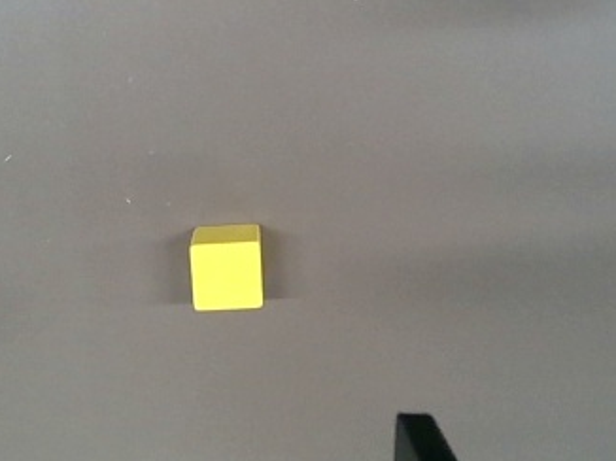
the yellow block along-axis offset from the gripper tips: 336 millimetres
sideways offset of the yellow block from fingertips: 9 millimetres right
